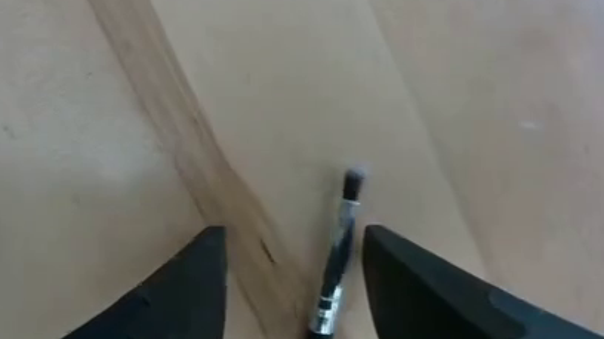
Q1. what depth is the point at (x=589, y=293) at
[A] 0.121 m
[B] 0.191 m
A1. A

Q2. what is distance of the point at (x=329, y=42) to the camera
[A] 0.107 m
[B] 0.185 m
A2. A

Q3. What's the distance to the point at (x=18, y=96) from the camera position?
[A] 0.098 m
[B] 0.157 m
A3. A

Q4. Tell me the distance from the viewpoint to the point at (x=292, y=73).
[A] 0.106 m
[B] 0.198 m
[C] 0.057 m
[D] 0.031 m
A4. A

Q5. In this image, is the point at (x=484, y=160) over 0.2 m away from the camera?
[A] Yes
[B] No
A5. B

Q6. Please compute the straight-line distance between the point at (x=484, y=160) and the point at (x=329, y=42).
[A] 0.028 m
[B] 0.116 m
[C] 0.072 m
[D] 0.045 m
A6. D

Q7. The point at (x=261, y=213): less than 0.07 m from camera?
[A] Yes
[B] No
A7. B

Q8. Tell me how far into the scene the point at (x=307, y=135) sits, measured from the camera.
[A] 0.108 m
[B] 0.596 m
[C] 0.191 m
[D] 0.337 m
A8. A

